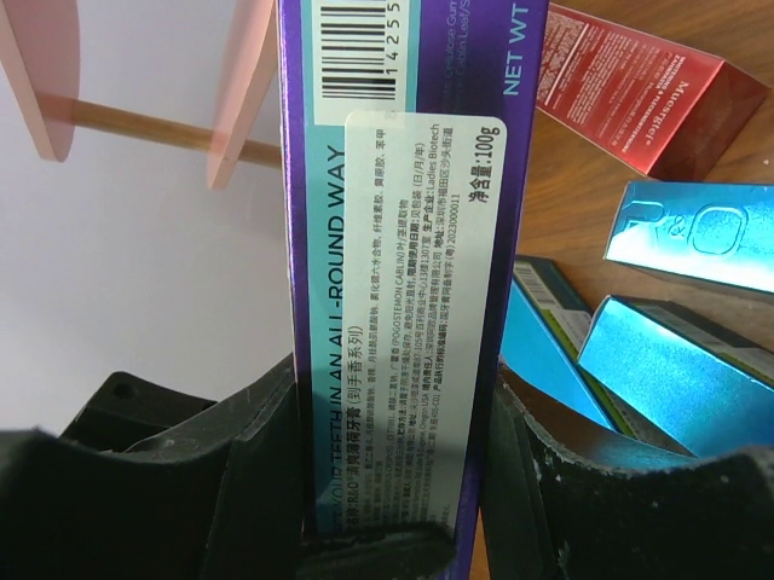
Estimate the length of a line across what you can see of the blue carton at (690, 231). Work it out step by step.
True size ≈ 4.0 cm
Edge pixels: (689, 277), (692, 184)
Size in pixels = √((692 − 689)² + (277 − 184)²) = 93 px
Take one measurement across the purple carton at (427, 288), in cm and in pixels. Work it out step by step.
True size ≈ 4.5 cm
Edge pixels: (292, 288), (508, 288)
Size in pixels = 508 − 292 = 216 px
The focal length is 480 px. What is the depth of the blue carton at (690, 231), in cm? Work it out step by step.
Distance = focal length × true size ÷ size in pixels = 480 × 4.0 ÷ 93 = 20.6 cm
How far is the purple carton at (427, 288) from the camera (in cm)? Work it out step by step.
Distance = focal length × true size ÷ size in pixels = 480 × 4.5 ÷ 216 = 10.0 cm
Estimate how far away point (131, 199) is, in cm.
68.3
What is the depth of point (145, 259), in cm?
69.3
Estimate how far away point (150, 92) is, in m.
0.69
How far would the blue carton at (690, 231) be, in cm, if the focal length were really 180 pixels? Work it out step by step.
Distance = focal length × true size ÷ size in pixels = 180 × 4.0 ÷ 93 = 7.7 cm
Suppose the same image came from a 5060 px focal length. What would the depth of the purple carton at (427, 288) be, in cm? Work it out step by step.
Distance = focal length × true size ÷ size in pixels = 5060 × 4.5 ÷ 216 = 105.4 cm
